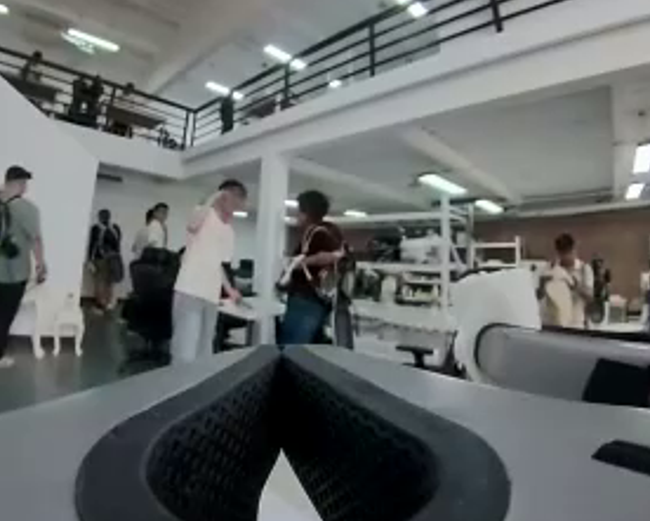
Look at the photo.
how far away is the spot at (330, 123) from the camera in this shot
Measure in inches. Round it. 126 in or so.
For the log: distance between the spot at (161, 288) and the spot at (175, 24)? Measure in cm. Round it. Approximately 555 cm.
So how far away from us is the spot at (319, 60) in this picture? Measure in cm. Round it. It's about 357 cm away.
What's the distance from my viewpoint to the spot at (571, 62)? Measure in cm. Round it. Looks like 198 cm.
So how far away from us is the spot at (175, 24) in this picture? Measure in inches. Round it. Its depth is about 216 in.
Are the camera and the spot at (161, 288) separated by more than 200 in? Nope
